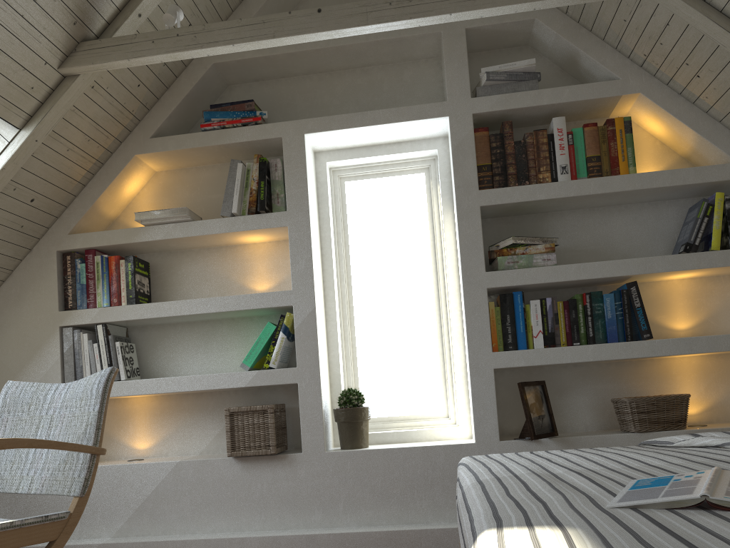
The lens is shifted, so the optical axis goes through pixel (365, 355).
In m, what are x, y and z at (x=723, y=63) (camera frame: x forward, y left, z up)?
(2.15, -1.23, 1.00)

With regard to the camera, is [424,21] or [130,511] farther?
[130,511]

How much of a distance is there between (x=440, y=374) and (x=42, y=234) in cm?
185

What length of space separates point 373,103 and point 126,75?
1.03 meters

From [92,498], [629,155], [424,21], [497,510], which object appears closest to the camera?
[497,510]

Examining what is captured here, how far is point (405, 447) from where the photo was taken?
8.20ft

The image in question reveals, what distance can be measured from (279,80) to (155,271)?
1041mm

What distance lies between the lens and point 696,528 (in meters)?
0.85

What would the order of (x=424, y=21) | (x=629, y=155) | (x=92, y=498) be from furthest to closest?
(x=92, y=498) > (x=629, y=155) > (x=424, y=21)

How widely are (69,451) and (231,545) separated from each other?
102cm

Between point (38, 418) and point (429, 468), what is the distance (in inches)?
55.2

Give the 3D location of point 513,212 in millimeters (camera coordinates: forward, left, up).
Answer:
(2648, -628, 602)

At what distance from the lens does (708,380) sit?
2.56m

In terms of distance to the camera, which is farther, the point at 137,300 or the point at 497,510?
the point at 137,300

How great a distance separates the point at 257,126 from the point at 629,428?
194 cm

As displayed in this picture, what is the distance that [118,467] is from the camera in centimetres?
264

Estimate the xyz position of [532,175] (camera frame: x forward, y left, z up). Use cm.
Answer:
(254, -68, 73)

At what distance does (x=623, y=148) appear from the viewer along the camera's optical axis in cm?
248

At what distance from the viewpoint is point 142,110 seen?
268cm

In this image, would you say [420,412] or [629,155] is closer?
[629,155]

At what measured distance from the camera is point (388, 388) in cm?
288

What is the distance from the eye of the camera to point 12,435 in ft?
5.92

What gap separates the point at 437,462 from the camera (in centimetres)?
248
